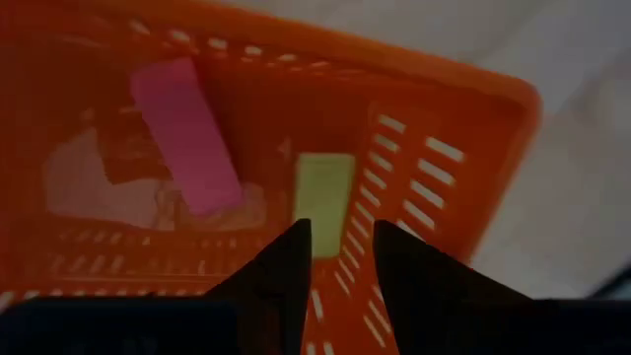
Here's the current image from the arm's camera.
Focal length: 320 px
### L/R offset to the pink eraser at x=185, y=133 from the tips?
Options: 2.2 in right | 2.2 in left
2.2 in left

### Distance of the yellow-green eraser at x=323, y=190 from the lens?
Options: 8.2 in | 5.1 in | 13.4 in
5.1 in

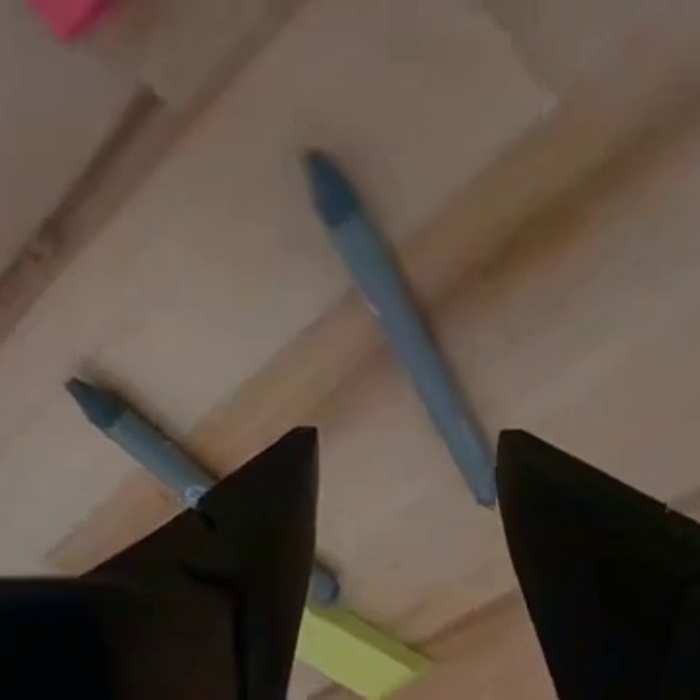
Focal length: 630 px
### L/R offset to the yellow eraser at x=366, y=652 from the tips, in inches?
0.3 in left.

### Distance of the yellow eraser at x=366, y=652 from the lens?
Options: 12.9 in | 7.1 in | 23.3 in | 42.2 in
7.1 in

